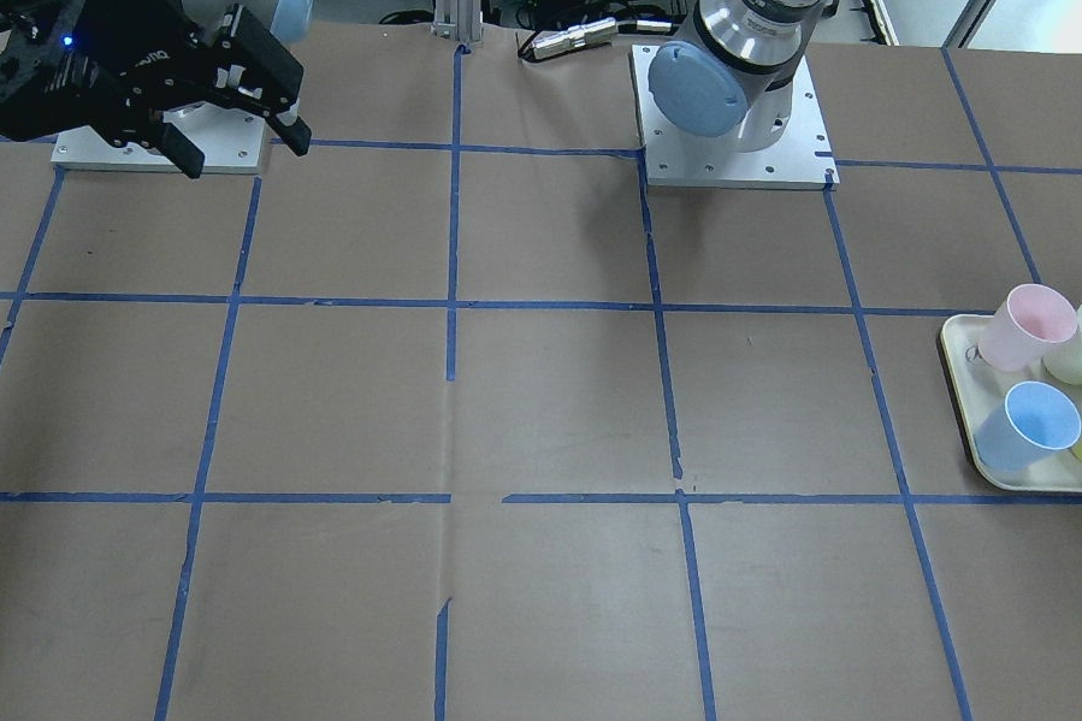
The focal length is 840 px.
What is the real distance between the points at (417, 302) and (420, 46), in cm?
42.5
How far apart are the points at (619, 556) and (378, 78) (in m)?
0.727
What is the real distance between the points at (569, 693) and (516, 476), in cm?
21.7
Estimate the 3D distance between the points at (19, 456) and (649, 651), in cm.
65.9
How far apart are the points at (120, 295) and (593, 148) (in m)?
0.604
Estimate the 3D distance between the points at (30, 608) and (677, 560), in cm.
61.2
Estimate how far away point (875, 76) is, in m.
1.203
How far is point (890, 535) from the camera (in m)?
0.858
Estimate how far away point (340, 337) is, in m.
0.942
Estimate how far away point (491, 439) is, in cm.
88.5
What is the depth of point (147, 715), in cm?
73.8
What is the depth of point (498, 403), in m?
0.905
